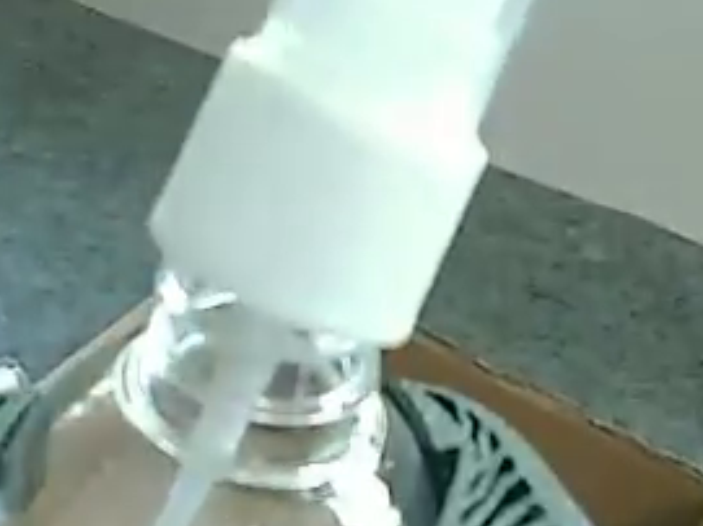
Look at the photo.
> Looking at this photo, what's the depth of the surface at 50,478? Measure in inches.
The surface at 50,478 is at a depth of 3.8 inches.
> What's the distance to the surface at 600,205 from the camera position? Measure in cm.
The surface at 600,205 has a depth from the camera of 47.0 centimetres.
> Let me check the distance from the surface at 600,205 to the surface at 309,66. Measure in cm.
The direct distance between the surface at 600,205 and the surface at 309,66 works out to 40.0 centimetres.
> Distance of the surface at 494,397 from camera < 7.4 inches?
no
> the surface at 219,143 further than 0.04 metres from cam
yes
